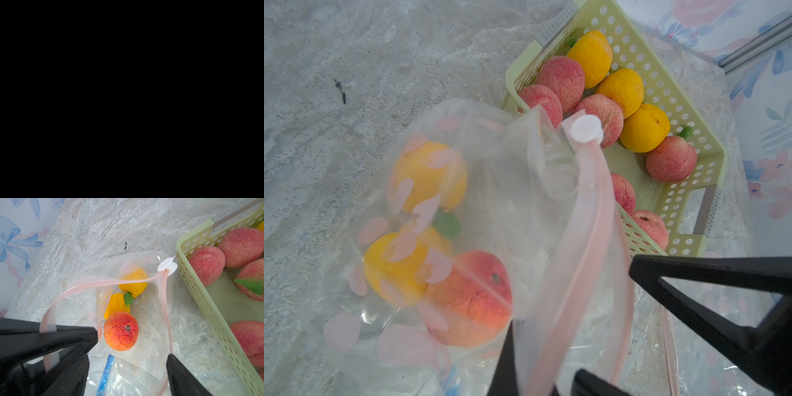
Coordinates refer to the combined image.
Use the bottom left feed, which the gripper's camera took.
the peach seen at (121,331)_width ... 5.9 centimetres
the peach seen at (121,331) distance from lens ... 17.6 centimetres
